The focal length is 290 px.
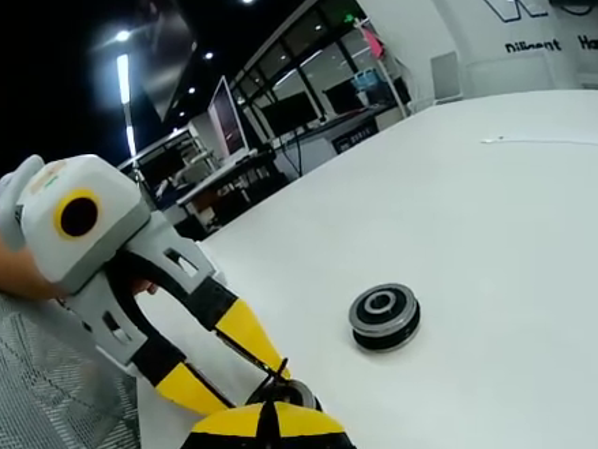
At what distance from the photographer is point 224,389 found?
0.570 feet

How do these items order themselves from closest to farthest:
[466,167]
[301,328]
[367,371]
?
[367,371], [301,328], [466,167]

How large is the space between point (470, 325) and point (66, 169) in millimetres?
235

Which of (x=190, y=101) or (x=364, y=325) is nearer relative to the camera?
(x=364, y=325)

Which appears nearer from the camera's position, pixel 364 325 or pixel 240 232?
pixel 364 325

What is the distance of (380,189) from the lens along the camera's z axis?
40.9cm

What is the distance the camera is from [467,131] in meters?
0.49

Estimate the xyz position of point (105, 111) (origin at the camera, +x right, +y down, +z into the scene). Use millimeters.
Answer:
(-2578, -1711, 3153)

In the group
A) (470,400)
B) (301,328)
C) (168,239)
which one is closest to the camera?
(470,400)

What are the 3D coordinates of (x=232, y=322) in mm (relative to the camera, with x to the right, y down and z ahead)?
(-34, 50, 139)

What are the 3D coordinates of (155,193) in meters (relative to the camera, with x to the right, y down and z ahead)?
(-1.958, -0.491, 3.661)

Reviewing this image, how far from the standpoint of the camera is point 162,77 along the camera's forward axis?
79.2 cm

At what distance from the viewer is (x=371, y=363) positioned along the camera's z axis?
14.7 cm

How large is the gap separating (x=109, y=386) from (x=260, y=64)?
5.15m

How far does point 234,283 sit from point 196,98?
16.511 ft

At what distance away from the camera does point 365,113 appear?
2.24m

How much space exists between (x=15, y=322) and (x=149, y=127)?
5.03 meters

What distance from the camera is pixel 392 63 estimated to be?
2246 millimetres

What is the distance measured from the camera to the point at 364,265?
247mm

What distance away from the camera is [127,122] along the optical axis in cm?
365.8

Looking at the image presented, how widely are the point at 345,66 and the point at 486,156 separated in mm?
3697

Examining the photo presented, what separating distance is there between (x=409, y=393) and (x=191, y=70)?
2.743ft

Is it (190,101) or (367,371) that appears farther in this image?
(190,101)
